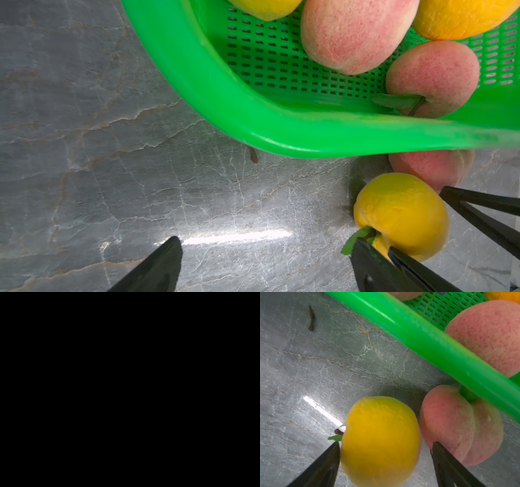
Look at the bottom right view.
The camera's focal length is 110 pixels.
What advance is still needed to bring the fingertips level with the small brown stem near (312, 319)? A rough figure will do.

roughly 4 inches

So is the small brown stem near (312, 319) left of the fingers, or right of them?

left

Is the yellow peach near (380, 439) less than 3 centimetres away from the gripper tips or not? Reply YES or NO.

YES

